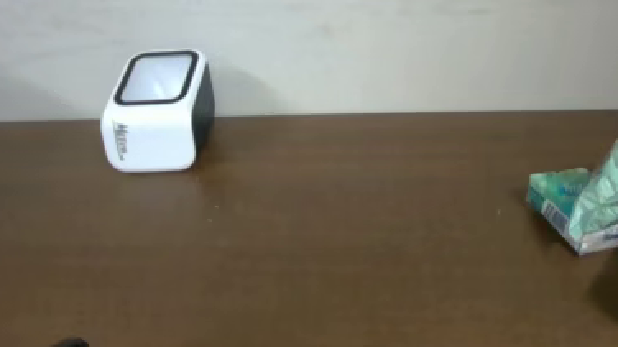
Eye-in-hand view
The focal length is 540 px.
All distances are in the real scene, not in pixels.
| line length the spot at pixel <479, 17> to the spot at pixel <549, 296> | 33.4 centimetres |
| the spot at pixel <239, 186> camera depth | 50.9 centimetres |
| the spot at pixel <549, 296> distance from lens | 33.9 centimetres |
